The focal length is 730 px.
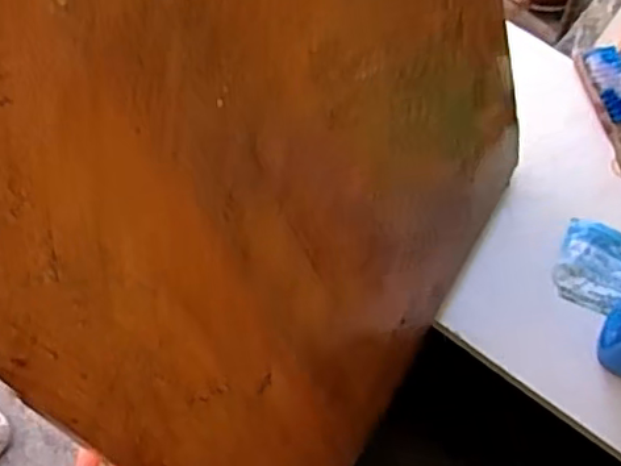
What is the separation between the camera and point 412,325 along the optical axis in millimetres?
625

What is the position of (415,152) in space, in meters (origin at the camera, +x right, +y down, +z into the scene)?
(0.076, -0.059, 0.554)

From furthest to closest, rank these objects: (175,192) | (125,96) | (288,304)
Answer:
1. (288,304)
2. (175,192)
3. (125,96)

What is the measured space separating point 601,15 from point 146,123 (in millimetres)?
843

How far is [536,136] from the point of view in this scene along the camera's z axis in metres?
0.786

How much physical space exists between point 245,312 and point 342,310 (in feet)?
0.365

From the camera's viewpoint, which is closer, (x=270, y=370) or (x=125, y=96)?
(x=125, y=96)

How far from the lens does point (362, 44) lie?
0.463 metres

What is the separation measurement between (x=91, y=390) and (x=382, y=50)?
0.282 meters

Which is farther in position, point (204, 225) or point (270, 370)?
point (270, 370)

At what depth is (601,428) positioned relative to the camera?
2.260 ft

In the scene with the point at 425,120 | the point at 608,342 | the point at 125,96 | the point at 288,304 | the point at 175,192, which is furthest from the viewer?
the point at 608,342

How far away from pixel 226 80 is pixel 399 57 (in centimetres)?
17.0

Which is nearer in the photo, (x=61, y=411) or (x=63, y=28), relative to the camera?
(x=63, y=28)

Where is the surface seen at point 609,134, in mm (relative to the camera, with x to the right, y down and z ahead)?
(306, -100, 800)

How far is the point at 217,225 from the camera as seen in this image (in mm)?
388

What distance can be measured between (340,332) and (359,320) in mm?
27

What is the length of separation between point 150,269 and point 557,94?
1.964 ft

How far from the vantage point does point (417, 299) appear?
2.049 ft

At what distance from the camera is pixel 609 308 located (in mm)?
723

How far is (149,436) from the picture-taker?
376 millimetres

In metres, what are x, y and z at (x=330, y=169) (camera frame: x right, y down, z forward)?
(0.012, -0.040, 0.468)

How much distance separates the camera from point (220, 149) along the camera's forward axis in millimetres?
377
